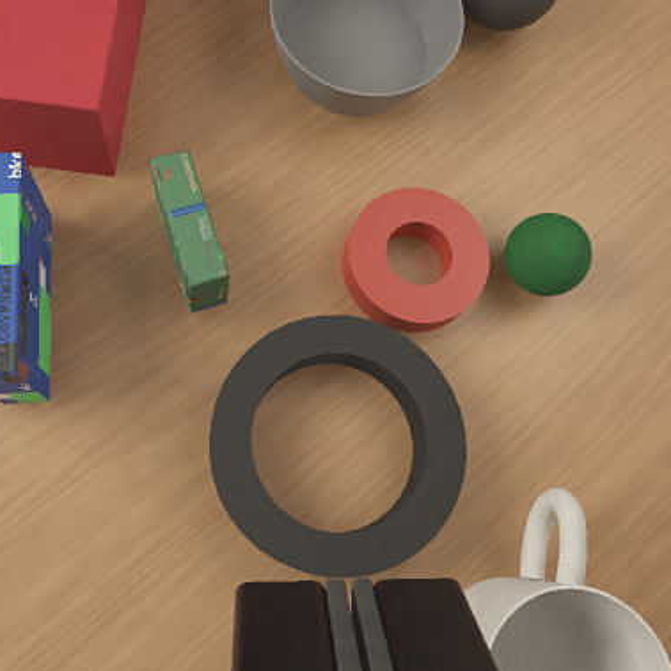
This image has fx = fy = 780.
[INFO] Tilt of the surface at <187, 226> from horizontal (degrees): 0
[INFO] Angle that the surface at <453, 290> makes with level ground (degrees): 0
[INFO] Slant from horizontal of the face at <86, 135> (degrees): 90
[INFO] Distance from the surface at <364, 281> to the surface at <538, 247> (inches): 3.2
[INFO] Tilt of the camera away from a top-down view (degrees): 17
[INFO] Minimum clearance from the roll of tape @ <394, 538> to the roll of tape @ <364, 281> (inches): 0.3
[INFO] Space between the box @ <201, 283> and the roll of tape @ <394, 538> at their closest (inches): 1.1
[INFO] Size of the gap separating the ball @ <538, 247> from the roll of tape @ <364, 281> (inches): 0.3
